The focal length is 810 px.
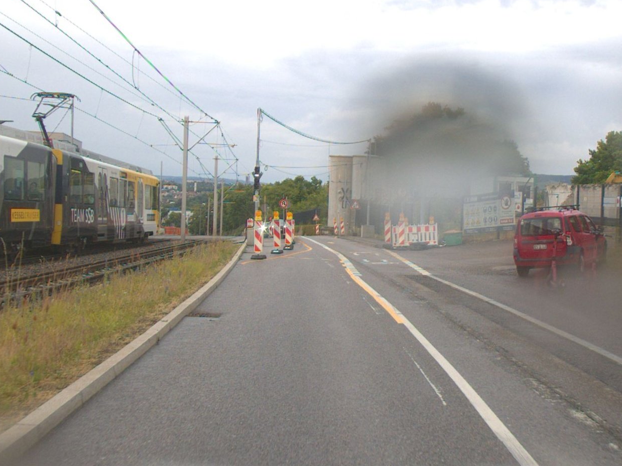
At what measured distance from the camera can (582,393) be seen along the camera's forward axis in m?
7.31

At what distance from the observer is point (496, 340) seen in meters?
10.4

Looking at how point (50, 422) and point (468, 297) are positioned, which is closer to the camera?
point (50, 422)

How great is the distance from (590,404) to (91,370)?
15.1ft

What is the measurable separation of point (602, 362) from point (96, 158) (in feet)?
87.8

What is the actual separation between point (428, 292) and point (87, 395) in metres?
11.4

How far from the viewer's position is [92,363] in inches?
321

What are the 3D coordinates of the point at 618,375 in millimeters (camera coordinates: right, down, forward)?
(3098, 1376, 8049)

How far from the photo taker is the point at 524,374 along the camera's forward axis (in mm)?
8235

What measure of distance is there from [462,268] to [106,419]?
1992cm

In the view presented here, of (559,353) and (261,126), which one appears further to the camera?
(261,126)

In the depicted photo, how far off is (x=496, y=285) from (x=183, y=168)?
35151 millimetres

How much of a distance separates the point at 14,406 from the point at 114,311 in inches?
226

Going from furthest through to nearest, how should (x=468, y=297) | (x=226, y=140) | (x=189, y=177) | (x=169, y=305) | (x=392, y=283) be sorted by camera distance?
(x=226, y=140)
(x=189, y=177)
(x=392, y=283)
(x=468, y=297)
(x=169, y=305)

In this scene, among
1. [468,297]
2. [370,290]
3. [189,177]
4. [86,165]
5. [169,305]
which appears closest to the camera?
[169,305]

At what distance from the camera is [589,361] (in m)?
8.90

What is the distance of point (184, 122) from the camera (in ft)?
166

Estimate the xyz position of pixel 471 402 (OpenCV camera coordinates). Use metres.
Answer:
(1.39, 1.39, 6.96)

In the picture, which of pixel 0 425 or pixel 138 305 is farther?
pixel 138 305

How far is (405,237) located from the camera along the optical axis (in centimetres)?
3734

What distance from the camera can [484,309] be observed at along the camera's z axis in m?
14.0

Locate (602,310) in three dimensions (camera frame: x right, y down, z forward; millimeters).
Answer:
(5060, 1286, 13868)

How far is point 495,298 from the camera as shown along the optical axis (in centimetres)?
1558
